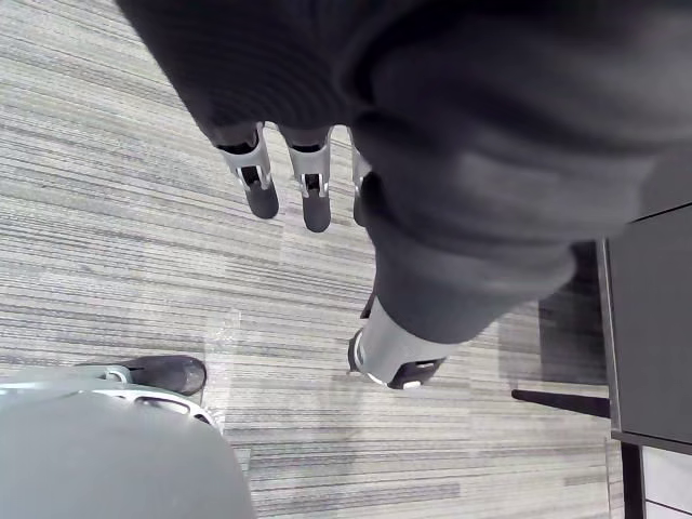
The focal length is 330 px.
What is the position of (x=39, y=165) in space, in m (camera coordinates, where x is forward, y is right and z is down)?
(0.493, -0.480, -0.159)

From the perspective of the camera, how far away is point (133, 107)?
559mm

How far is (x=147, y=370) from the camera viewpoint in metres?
0.488

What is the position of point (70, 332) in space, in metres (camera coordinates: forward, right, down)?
(0.479, -0.416, 0.091)

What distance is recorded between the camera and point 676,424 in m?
0.497

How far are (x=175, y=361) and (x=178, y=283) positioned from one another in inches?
4.93

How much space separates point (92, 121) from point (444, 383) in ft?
2.685

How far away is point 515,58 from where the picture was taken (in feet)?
0.147

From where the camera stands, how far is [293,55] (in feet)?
0.207

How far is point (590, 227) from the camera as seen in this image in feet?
0.213

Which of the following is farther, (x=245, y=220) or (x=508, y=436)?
(x=508, y=436)

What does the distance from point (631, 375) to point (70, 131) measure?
3.312ft

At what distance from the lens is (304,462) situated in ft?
1.938

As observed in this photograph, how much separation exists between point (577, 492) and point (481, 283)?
3.551 feet

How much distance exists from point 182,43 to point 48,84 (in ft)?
2.242

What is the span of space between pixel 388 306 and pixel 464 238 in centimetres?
4.0

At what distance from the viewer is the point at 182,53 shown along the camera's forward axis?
0.221 feet

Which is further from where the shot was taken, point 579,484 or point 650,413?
point 579,484

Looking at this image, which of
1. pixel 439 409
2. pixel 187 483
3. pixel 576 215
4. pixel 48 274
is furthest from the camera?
pixel 439 409

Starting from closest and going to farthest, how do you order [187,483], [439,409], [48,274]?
[187,483]
[48,274]
[439,409]

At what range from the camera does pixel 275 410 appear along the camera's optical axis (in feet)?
1.913

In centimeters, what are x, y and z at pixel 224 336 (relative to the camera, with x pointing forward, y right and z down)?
(56.6, -22.6, 11.5)

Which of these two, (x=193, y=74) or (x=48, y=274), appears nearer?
(x=193, y=74)
